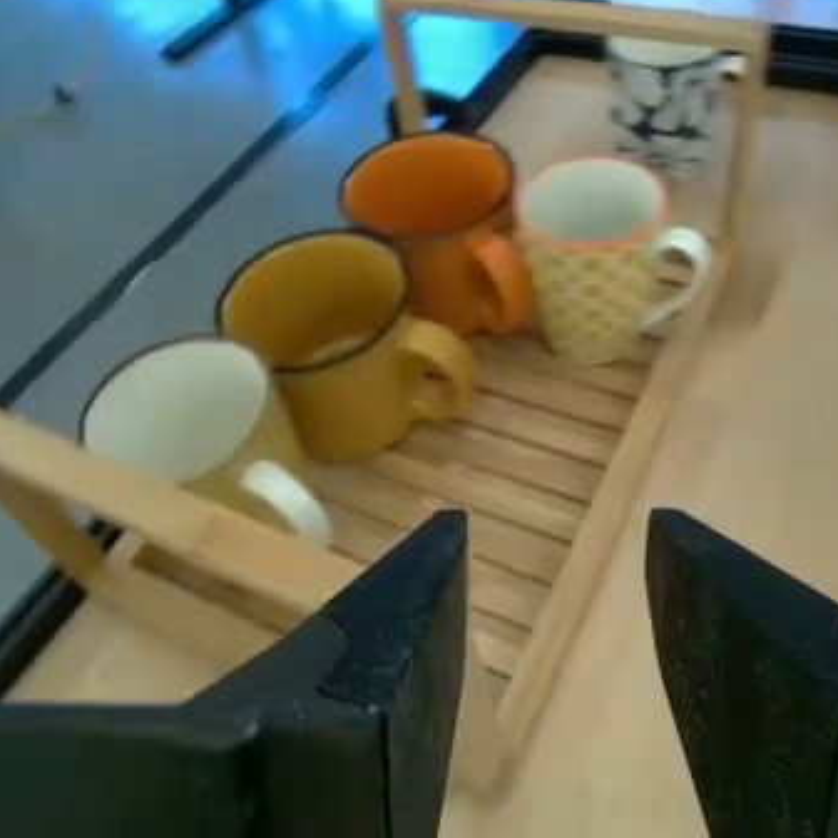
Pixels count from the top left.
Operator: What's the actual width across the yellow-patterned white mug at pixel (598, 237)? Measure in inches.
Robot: 3.7
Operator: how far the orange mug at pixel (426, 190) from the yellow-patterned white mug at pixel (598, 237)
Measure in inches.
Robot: 5.2
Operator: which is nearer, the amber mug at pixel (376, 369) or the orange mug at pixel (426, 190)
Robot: amber mug
